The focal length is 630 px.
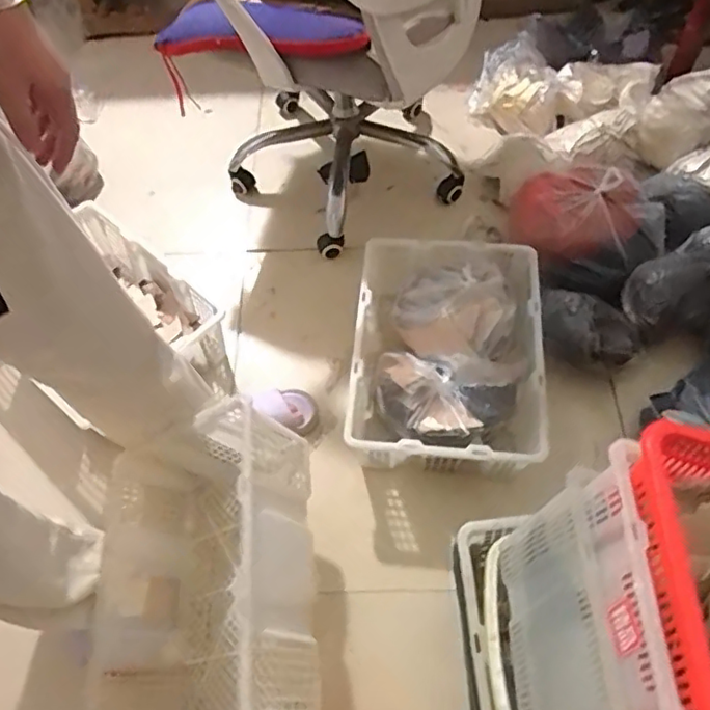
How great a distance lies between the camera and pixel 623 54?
1817 millimetres

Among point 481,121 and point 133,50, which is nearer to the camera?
point 481,121

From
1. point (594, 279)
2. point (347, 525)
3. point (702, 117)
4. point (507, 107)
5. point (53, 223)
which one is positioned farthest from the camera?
point (507, 107)

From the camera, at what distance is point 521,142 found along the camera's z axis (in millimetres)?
1576

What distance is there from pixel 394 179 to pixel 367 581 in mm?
1065

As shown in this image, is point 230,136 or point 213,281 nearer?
point 213,281

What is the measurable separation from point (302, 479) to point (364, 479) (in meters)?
0.218

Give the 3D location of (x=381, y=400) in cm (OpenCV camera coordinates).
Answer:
(5.2, 8.9, 123.8)

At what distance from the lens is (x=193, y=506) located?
3.786ft

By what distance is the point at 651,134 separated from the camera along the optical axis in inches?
60.50

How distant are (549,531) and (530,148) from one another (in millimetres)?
1085

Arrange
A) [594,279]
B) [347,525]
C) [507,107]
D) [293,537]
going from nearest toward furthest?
[293,537]
[347,525]
[594,279]
[507,107]

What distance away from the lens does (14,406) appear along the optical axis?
1327mm

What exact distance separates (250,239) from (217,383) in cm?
42.9

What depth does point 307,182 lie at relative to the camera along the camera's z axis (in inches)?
64.43

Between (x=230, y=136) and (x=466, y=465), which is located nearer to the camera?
(x=466, y=465)

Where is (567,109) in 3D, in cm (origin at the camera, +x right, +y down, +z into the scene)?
(54.9, -63.5, 162.7)

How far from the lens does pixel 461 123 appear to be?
179.4 cm

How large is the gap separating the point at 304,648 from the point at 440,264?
2.616ft

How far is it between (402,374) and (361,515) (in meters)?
0.280

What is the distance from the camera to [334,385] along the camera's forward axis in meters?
1.342

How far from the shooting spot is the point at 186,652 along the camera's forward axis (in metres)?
1.046

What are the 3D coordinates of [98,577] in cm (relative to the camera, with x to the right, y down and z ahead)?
(-43.1, 37.4, 105.6)
